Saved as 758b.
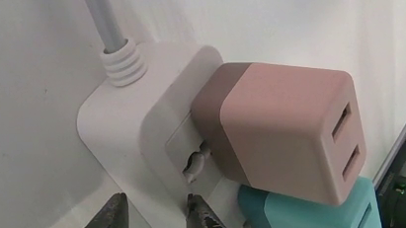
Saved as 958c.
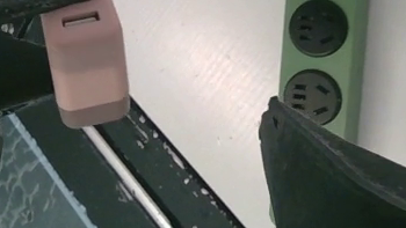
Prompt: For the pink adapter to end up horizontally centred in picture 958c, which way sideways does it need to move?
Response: right

